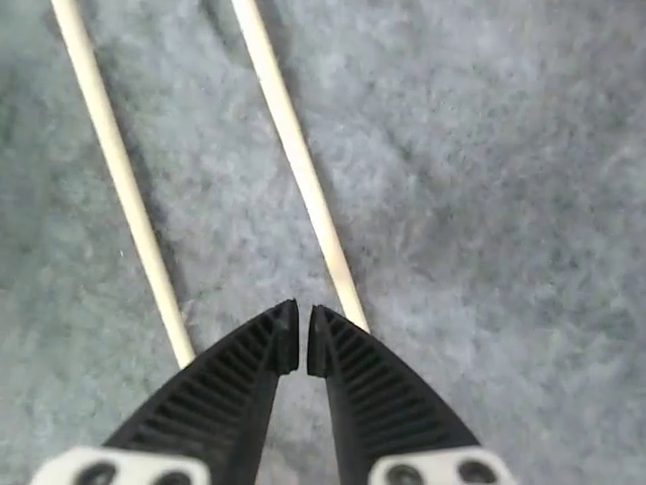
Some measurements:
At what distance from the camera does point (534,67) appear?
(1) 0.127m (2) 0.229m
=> 1
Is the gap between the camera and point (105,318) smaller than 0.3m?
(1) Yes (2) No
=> 1
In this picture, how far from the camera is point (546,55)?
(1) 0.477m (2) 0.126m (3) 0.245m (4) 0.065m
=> 2
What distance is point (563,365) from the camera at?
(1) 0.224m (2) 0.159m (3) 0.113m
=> 2
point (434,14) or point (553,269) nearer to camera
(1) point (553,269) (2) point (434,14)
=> 2
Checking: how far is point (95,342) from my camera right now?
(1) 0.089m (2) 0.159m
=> 2
